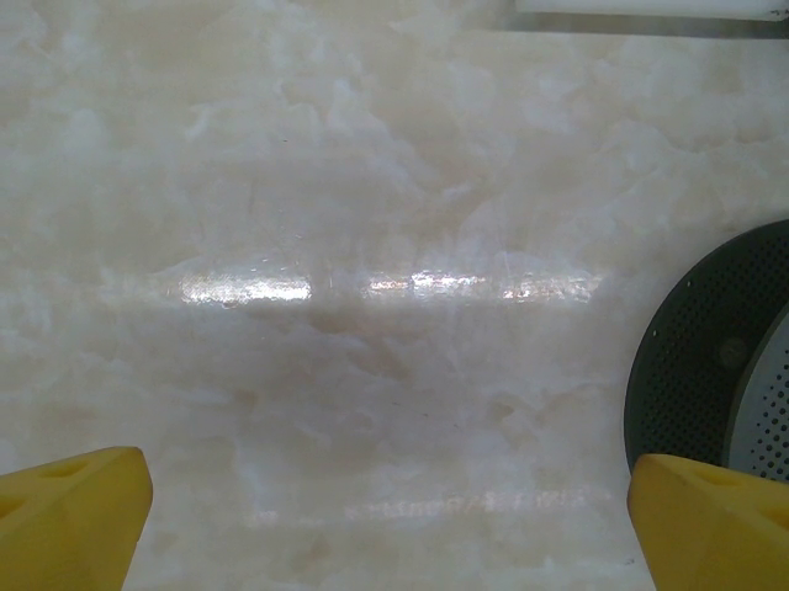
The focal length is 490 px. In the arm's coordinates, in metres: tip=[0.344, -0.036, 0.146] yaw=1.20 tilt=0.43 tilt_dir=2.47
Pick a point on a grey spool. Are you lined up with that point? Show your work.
Grey spool: at (757, 450)
Spot straight below the gripper: (350, 358)
Gap right in the image ≈ 0.146 m
Gap up in the image ≈ -0.025 m
Image right, in the arm's axes = (cos(yaw), sin(yaw)) = (cos(1.20), sin(1.20)) = (0.362, 0.932)
Image up, in the arm's axes = (-sin(yaw), cos(yaw)) = (-0.932, 0.362)
Move = gap right · image right + gap up · image up = 0.146 · (0.362, 0.932) + (-0.025) · (-0.932, 0.362) = (0.076, 0.127) m
New position = tip + move = (0.344, -0.036) + (0.076, 0.127) = (0.420, 0.091) m
Length of the move = √(0.076² + 0.127²) = 0.148 m
Lined up (within 0.02 m)? 0.148 ≥ 0.02, so no
